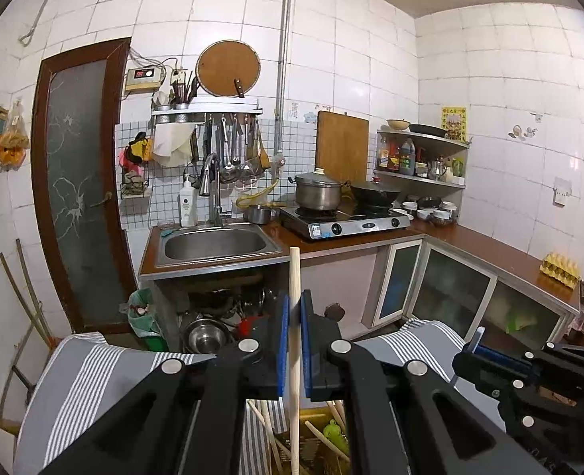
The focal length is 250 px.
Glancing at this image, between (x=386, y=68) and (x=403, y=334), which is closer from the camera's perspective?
(x=403, y=334)

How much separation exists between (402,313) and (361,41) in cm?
204.3

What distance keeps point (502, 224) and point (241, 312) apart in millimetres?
1880

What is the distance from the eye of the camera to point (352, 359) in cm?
7.1

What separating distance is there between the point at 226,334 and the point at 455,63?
2.585 meters

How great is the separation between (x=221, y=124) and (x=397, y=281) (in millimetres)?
1360

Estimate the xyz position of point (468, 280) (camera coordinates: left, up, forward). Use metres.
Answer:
(-0.999, -0.242, 1.117)

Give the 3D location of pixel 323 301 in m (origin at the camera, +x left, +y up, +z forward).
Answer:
(-0.168, -0.338, 1.263)

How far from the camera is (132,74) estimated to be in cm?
87.6

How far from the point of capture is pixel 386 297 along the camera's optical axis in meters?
1.408

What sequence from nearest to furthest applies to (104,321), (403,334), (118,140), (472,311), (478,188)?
1. (403,334)
2. (118,140)
3. (472,311)
4. (104,321)
5. (478,188)

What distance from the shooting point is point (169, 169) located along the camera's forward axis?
46.73 inches

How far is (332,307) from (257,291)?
434mm

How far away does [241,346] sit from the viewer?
7.8cm

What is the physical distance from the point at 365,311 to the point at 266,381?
1536 millimetres

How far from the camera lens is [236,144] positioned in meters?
1.241

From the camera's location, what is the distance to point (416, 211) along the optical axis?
5.770 feet

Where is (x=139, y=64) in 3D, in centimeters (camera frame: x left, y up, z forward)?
(82.8, 94.3, 89.1)

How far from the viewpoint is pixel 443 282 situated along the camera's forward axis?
1.302 meters

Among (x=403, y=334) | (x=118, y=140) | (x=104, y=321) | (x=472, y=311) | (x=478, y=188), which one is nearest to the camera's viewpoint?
(x=403, y=334)

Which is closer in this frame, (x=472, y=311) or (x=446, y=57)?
(x=472, y=311)

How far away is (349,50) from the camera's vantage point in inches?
53.81

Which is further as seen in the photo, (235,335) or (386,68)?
(386,68)
